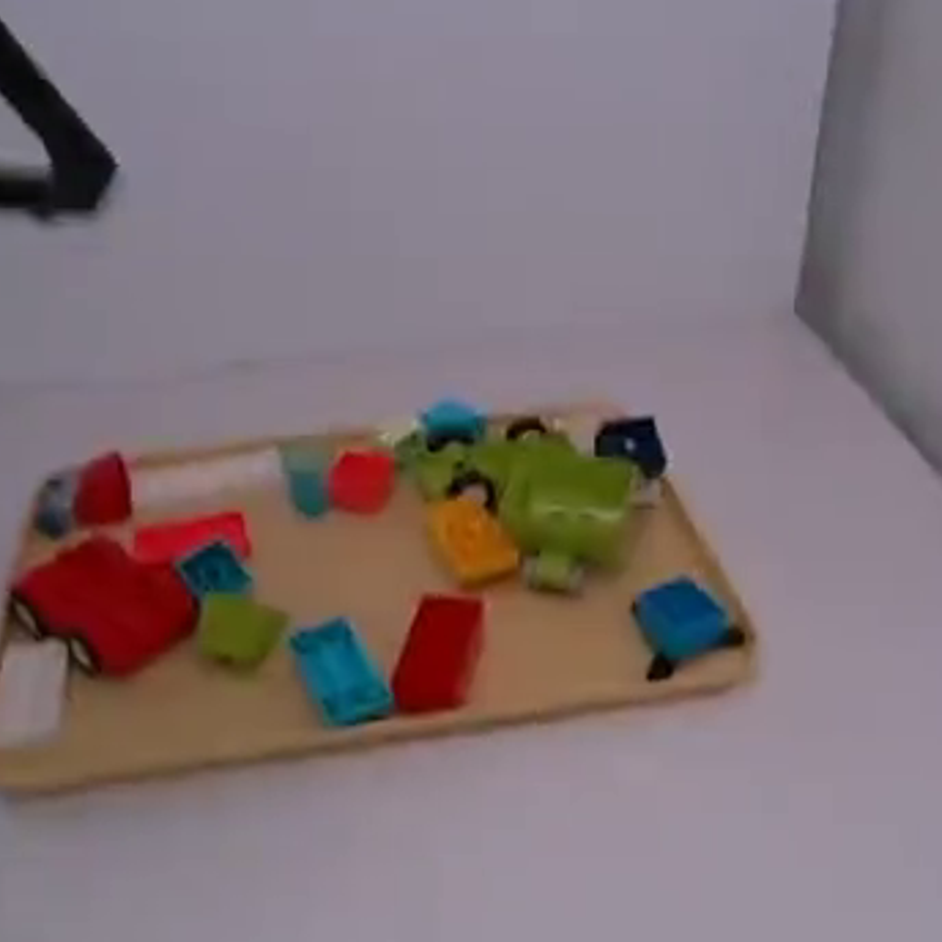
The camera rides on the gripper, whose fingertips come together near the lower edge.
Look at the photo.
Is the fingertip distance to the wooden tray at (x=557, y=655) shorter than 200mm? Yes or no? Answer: No.
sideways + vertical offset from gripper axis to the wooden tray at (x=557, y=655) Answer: Right by 33mm; down by 219mm.
